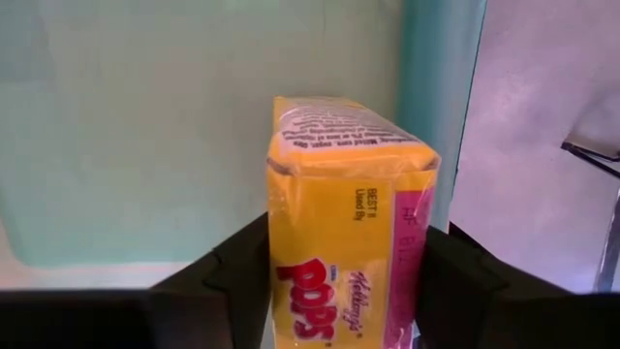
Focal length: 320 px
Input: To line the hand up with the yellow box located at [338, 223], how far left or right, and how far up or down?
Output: left by 0.004 m and up by 0.020 m
